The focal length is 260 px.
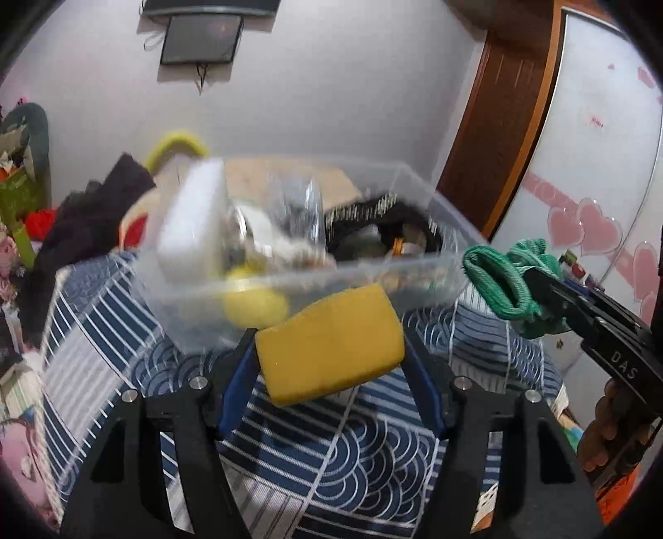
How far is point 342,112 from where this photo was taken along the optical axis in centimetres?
144.0

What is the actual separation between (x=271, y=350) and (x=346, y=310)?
3.8 centimetres

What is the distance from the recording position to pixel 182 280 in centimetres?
12.5

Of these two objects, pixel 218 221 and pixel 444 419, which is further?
pixel 218 221

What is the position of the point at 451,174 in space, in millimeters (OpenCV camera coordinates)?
(1068, -837, 1991)

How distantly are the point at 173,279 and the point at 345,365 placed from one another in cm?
10.2

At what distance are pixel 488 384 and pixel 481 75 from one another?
96.50 inches

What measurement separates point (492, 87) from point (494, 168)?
29.19 inches

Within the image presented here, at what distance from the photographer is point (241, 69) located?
100.1 centimetres

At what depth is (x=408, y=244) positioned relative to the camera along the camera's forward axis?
166 mm

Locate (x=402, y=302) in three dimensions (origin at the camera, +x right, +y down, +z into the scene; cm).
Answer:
(5.6, 2.7, 19.8)

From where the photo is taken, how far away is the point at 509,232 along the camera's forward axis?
1.112 metres

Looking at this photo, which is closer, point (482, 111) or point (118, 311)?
point (118, 311)

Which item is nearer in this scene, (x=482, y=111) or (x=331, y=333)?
(x=331, y=333)

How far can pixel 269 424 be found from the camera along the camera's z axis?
0.136 metres

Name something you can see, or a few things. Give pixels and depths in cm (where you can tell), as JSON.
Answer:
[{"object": "white block", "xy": [195, 224], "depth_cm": 12.8}, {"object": "yellow ball", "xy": [255, 307], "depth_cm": 13.6}, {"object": "yellow sponge", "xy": [332, 344], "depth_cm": 10.5}, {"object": "clear plastic bin", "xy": [439, 216]}]

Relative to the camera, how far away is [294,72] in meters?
1.138

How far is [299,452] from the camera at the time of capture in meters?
0.127
